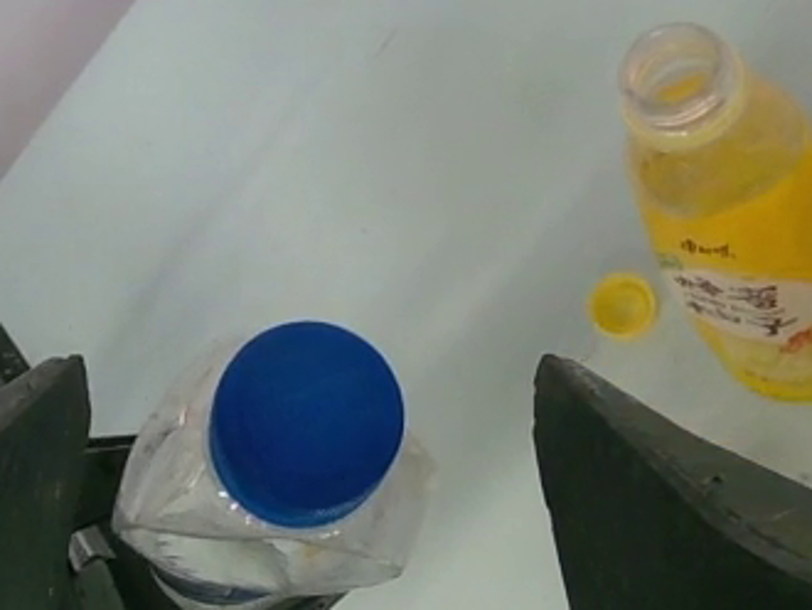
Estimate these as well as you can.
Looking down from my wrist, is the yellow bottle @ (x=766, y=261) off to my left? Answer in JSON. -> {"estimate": false}
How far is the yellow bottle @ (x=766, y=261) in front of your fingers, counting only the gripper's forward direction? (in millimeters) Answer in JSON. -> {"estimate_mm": 96}
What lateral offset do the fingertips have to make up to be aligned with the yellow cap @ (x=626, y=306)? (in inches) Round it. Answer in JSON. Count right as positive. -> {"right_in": 6}
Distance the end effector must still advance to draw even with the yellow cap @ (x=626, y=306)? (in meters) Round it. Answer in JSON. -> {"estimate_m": 0.19}
